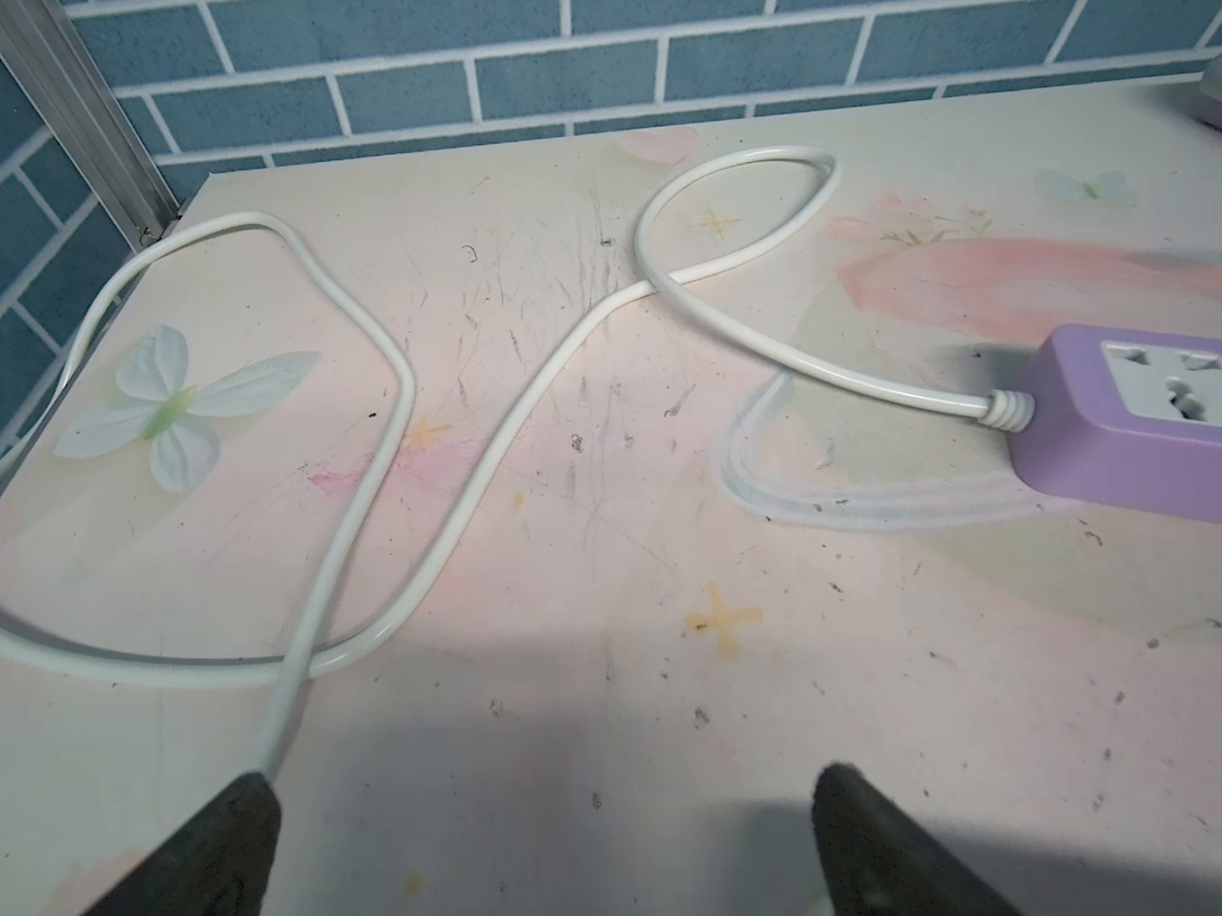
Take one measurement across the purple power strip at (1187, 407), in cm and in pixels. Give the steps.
Actual span: about 5.8 cm
Opposite edges: (1175, 514), (1196, 337)
Span in pixels = sqrt((1196 - 1175)^2 + (514 - 337)^2) = 178 px
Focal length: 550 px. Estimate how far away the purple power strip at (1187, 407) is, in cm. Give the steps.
Distance from the camera = focal length * actual span / span in pixels = 550 * 5.8 / 178 = 17.9 cm
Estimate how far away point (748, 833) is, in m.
0.14
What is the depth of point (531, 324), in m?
0.27
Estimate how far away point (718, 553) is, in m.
0.19
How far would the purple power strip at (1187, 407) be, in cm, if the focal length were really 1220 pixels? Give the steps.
Distance from the camera = focal length * actual span / span in pixels = 1220 * 5.8 / 178 = 39.8 cm
